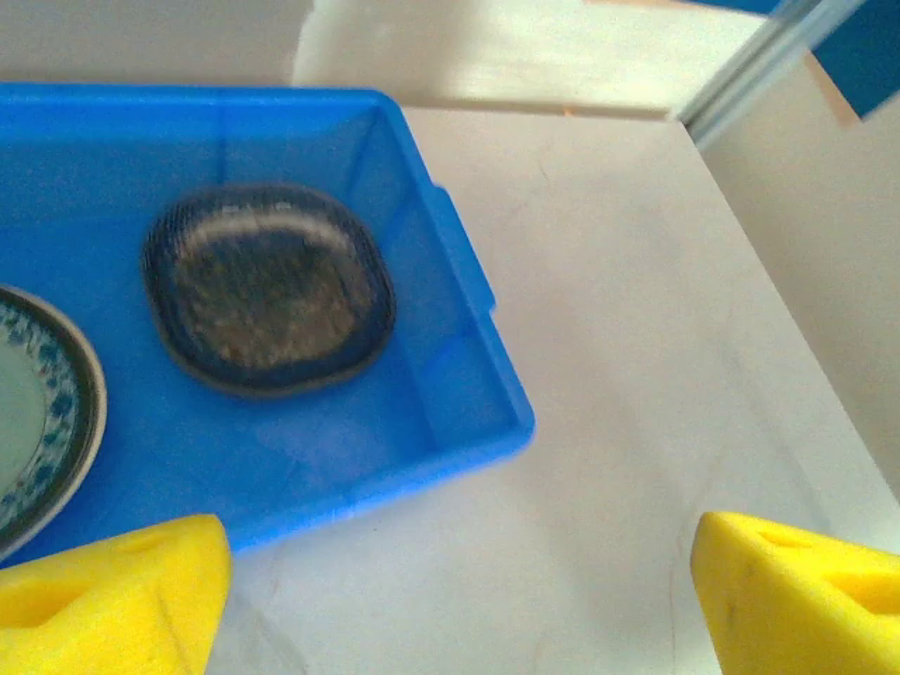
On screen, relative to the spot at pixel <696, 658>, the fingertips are higher.
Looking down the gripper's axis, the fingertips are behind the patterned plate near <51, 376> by 17.0 centimeters.
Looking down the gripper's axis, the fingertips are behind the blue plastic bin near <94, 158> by 24.3 centimeters.
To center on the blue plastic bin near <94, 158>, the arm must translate left.
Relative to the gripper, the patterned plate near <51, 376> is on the left.
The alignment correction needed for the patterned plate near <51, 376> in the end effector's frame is 20.5 centimeters to the left and 6.6 centimeters down.
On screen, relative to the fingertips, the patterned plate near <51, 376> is higher.
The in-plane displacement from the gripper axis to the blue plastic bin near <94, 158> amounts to 19.9 centimeters to the left and 3.0 centimeters up.
